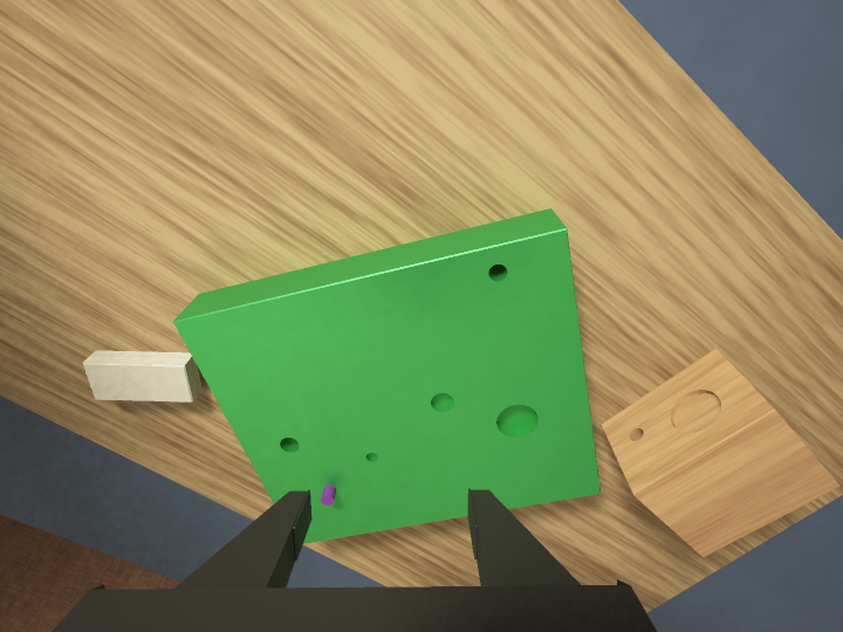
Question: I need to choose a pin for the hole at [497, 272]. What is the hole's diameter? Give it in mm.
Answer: approximately 8 mm

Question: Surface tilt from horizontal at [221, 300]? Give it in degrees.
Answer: approximately 90°

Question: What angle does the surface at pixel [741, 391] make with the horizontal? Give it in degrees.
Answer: approximately 90°

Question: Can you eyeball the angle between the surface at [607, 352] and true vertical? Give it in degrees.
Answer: approximately 90°

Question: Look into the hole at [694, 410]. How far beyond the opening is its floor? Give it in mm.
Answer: approximately 3 mm

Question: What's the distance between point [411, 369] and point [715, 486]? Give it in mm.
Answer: approximately 157 mm

